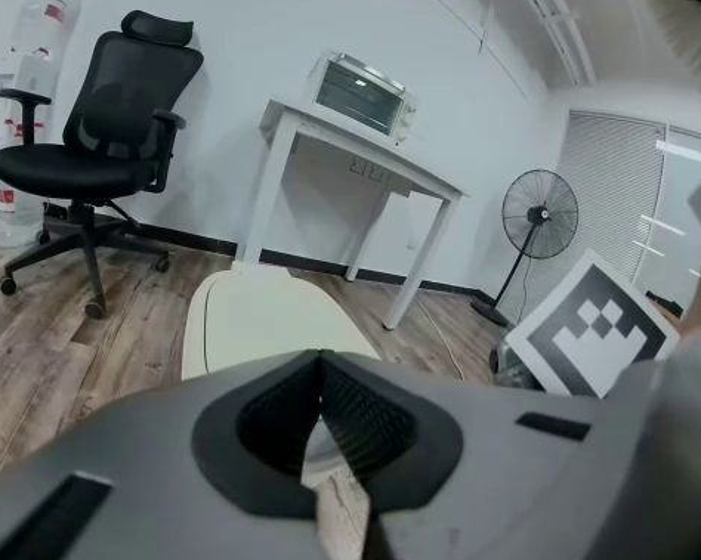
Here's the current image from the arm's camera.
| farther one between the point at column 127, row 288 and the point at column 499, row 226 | The point at column 499, row 226. |
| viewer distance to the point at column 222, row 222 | 1.013m. |
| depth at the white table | 0.579m. |
